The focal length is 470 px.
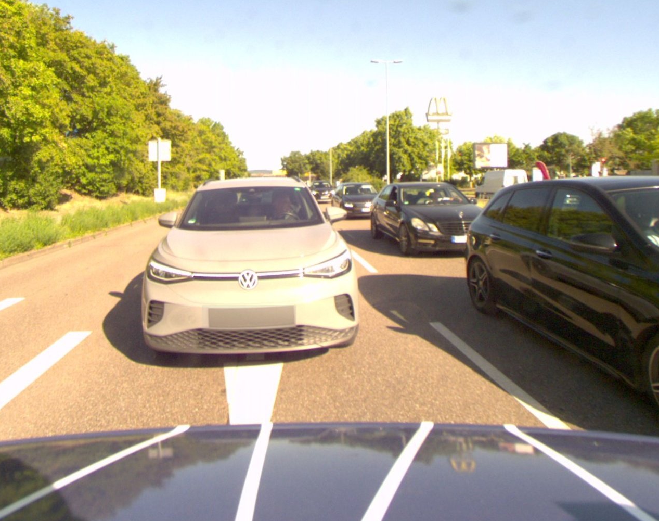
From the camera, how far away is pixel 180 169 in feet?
174

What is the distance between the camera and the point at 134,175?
3425 centimetres

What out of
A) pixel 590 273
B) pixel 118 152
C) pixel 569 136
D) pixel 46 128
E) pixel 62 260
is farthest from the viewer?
pixel 569 136

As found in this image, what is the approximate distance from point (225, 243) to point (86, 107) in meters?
25.4

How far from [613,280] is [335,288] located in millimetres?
1946

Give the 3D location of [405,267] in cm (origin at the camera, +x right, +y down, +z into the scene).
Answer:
(133, 8, 922)

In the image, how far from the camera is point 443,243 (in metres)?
9.20

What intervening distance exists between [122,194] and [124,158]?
763cm

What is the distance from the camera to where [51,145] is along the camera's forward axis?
18903 mm

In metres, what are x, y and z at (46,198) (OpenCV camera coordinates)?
(-12.55, -2.65, 19.19)

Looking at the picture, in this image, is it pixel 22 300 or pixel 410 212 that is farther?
pixel 410 212

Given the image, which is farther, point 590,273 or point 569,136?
point 569,136

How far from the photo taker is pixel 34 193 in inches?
714

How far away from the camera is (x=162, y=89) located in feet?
140

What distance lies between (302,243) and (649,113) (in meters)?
77.9

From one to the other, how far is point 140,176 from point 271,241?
33.4 meters

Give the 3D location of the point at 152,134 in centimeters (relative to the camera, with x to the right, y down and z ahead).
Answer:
(-1477, -1030, 3629)

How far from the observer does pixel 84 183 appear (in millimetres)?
30693

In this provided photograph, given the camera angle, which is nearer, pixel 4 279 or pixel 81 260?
pixel 4 279

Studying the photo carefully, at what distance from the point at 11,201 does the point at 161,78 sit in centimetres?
2869

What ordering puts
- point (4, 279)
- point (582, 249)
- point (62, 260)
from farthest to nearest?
point (62, 260) → point (4, 279) → point (582, 249)

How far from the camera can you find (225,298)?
359 centimetres

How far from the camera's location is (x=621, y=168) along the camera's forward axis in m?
68.5
